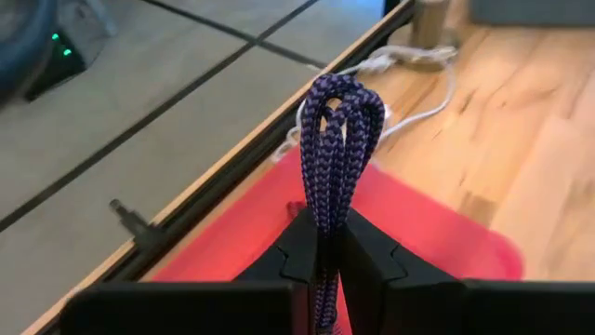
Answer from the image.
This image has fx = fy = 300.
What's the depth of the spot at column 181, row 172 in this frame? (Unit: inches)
62
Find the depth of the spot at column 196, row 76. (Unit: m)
2.05
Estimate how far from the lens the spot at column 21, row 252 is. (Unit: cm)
143
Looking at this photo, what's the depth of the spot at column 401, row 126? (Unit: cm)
35
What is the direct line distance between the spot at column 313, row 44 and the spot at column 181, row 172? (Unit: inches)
48
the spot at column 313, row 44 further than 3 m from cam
No.
